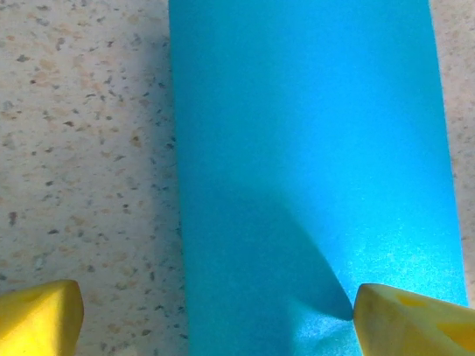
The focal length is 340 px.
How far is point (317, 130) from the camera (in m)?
0.100
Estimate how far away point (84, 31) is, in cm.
12.3
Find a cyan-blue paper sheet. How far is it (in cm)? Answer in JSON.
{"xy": [316, 184], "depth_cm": 9.8}
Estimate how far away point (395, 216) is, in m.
0.105
